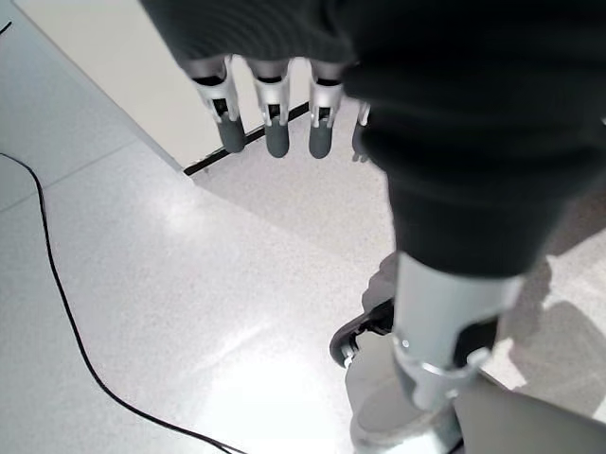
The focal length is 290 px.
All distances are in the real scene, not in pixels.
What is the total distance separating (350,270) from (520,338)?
0.283m

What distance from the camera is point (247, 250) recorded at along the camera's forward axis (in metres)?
0.566

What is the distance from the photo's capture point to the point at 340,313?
508mm

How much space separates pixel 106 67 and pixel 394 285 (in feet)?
1.775

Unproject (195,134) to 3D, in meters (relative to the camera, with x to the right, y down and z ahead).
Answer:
(-0.197, -0.220, 0.562)

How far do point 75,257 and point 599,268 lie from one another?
0.967 m

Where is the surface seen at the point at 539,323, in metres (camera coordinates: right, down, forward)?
(0.381, 0.118, 0.465)

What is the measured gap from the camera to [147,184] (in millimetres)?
639

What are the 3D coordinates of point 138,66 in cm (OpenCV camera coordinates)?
(-22.6, -25.9, 41.7)

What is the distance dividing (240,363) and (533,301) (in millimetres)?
497

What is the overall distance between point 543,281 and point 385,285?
24.8 centimetres

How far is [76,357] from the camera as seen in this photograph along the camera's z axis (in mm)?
567

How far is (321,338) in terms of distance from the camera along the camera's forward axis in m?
0.503

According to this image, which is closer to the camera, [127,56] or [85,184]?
[127,56]

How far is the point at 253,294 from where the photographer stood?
0.542 m

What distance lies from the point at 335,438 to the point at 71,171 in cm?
77.8

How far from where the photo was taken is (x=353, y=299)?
0.511 metres

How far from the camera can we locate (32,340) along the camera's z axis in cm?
58.9

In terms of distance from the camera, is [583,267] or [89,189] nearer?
[583,267]

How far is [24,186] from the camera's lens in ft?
2.231
